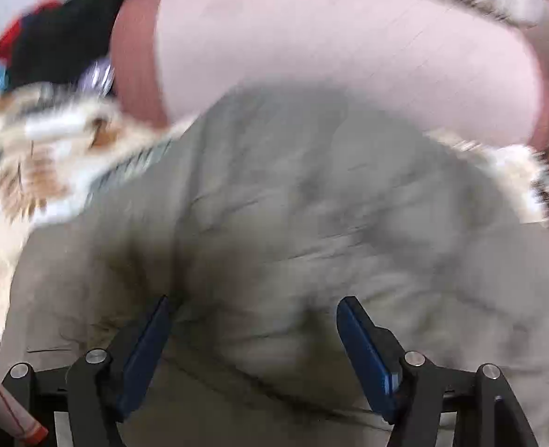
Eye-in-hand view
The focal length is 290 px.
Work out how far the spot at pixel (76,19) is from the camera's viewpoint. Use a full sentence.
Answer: The distance between the lens and the spot at pixel (76,19) is 33.3 cm.
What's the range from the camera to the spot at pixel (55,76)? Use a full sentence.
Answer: In this image, the depth of the spot at pixel (55,76) is roughly 34.4 cm.
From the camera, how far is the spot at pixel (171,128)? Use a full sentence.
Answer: From where the picture was taken, the spot at pixel (171,128) is about 35.7 cm away.
